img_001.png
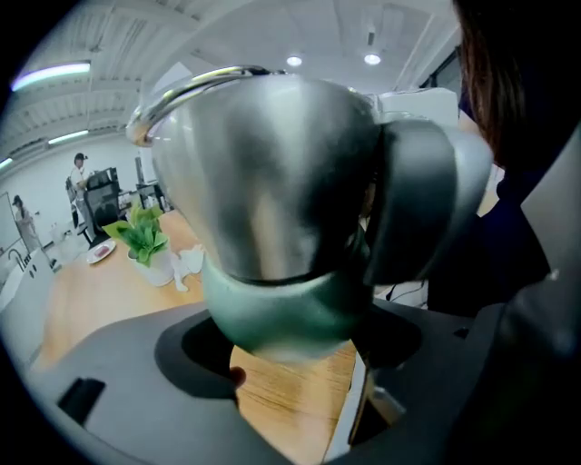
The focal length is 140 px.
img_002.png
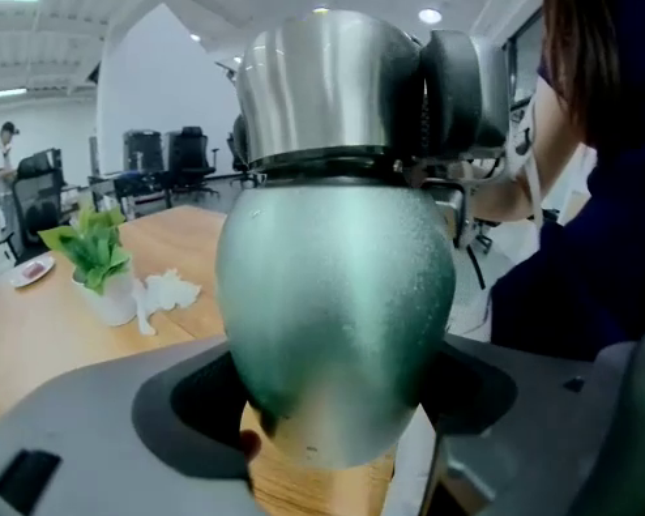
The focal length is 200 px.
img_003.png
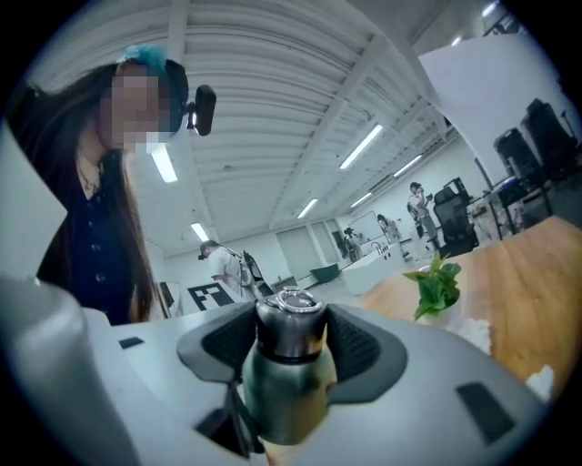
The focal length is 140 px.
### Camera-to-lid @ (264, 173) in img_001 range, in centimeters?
3

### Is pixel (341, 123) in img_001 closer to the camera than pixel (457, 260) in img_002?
yes

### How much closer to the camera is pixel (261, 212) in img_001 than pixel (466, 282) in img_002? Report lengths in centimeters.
126

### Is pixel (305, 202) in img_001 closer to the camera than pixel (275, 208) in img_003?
yes

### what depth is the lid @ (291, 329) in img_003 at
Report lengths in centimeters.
7

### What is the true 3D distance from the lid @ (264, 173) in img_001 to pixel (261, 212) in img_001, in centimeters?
1

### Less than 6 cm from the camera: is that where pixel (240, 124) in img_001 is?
yes

